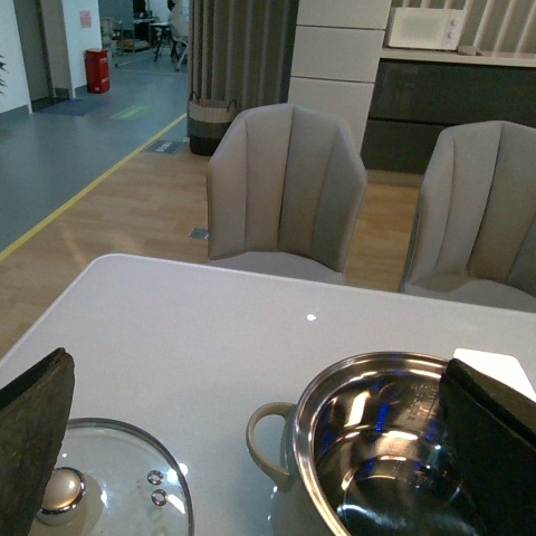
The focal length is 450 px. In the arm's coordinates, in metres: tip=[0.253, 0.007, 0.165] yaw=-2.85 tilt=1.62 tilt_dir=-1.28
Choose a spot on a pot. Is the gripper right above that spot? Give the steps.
Pot: pixel (365, 367)
Where the gripper would land: below the picture
Gap right in the picture ≈ 0.142 m
Gap up in the picture ≈ 0.251 m
Picture right, in the arm's axes = (cos(yaw), sin(yaw)) = (cos(-2.85), sin(-2.85)) = (-0.958, -0.287)
Picture up, in the arm's axes = (-sin(yaw), cos(yaw)) = (0.287, -0.958)
Move = gap right * picture right + gap up * picture up = 0.142 * (-0.958, -0.287) + 0.251 * (0.287, -0.958) = (-0.064, -0.281) m
New position = tip + move = (0.253, 0.007) + (-0.064, -0.281) = (0.189, -0.274) m
Length of the move = sqrt((-0.064)^2 + (-0.281)^2) = 0.288 m
Lined up (within 0.02 m)? 0.288 >= 0.02, so no
